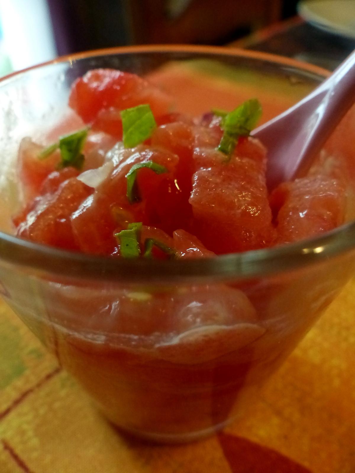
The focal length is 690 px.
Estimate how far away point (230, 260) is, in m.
0.113
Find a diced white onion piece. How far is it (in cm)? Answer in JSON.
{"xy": [96, 174], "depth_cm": 14.9}
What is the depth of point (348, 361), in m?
0.169
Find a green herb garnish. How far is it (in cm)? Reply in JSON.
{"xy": [238, 124], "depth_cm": 15.6}
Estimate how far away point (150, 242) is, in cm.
13.3
